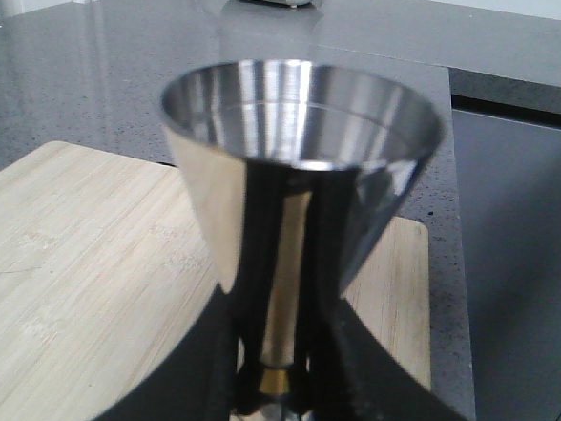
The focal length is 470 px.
- Estimate the true distance between the surface at x=106, y=406 and the surface at x=343, y=82. [metres]
- 0.15 metres.
- What's the distance to the surface at x=389, y=385 from the camera position in metres?
- 0.07 metres.
- Which is nearer in depth, the surface at x=343, y=82 or the surface at x=55, y=279?
- The surface at x=343, y=82.
- Is it the surface at x=133, y=182 or the surface at x=537, y=179 that's farther from the camera?
- The surface at x=537, y=179.
- Based on this photo, what's the distance between the surface at x=515, y=414 and the surface at x=389, y=385 in metres?
- 1.02 metres.
